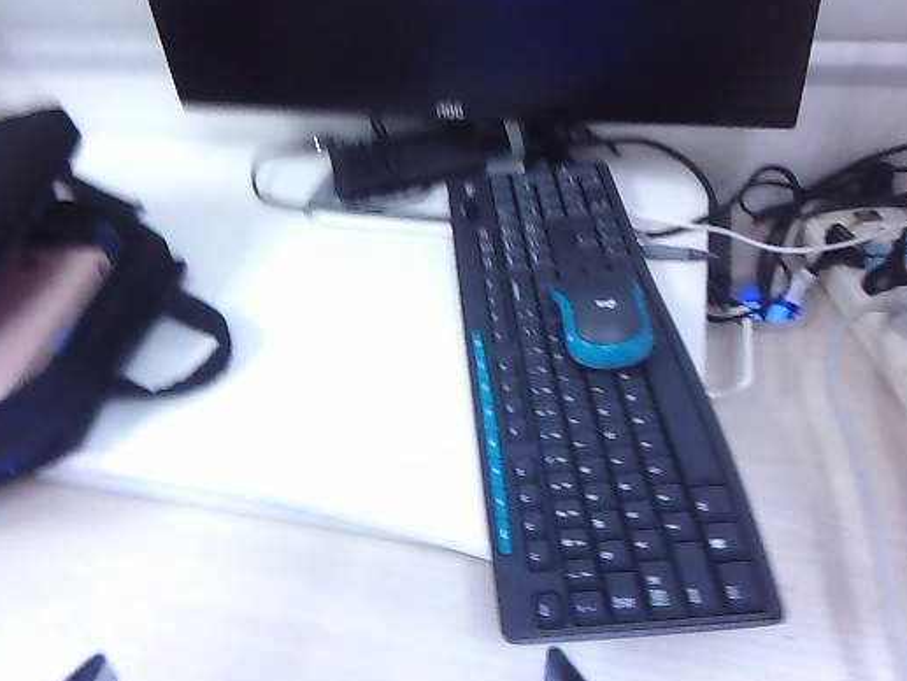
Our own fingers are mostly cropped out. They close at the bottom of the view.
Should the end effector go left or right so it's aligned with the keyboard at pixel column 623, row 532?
Right
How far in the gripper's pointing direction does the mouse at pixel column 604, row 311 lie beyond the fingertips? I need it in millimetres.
391 mm
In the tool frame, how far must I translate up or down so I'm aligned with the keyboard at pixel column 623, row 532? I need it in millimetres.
Down: 233 mm
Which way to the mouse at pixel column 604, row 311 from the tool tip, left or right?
Right
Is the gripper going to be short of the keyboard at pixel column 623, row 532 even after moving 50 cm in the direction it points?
No
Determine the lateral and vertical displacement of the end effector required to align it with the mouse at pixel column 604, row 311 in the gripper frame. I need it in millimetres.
Right: 125 mm and down: 163 mm
